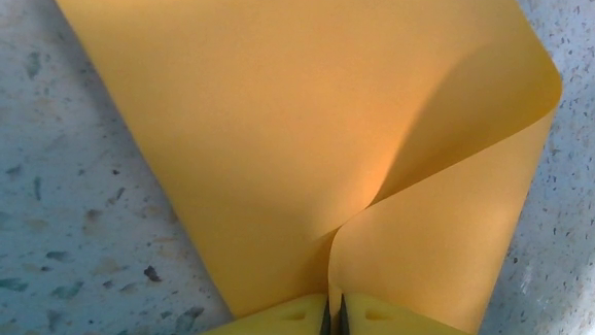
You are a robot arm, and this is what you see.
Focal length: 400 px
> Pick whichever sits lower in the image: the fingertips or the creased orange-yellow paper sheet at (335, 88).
the fingertips
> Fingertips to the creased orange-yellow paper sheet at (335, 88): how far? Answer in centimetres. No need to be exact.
5 centimetres
